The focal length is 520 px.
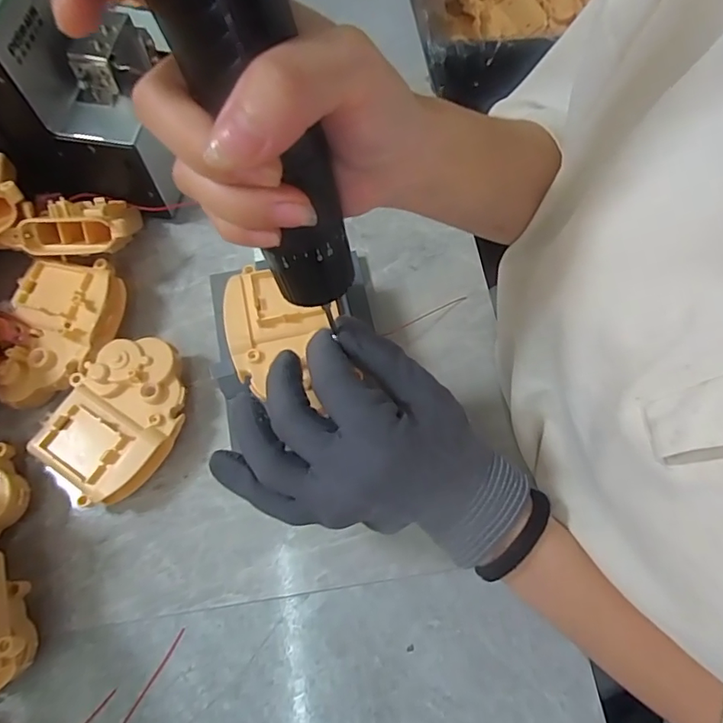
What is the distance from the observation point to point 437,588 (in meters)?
0.31

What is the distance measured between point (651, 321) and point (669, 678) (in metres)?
0.18

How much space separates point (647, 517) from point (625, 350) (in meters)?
0.07

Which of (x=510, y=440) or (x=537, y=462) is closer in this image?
(x=537, y=462)

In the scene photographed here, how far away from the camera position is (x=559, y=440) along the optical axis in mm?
282

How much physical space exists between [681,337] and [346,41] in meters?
0.14

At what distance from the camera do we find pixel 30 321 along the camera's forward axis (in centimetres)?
33.7

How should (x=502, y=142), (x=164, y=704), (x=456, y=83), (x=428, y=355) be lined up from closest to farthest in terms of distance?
1. (x=502, y=142)
2. (x=164, y=704)
3. (x=428, y=355)
4. (x=456, y=83)

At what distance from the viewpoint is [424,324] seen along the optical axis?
14.70 inches

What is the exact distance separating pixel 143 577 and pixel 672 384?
11.84 inches

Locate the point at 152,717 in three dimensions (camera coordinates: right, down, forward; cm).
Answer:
(-11.6, 19.7, 28.7)

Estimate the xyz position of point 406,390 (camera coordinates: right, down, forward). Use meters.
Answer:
(0.021, 0.014, 0.244)

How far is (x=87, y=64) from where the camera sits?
0.32 metres

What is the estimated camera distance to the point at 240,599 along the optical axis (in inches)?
12.17

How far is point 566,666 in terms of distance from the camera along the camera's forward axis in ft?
0.98

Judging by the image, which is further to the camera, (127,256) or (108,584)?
(127,256)

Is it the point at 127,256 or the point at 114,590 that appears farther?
the point at 127,256

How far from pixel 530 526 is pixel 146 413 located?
229mm

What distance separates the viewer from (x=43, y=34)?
308mm

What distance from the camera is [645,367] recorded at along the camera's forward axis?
19.2cm

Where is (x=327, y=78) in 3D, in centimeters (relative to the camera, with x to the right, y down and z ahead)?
(-0.9, -7.8, 14.0)

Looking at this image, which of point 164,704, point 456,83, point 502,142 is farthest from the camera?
point 456,83

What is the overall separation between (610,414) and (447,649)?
17.5cm
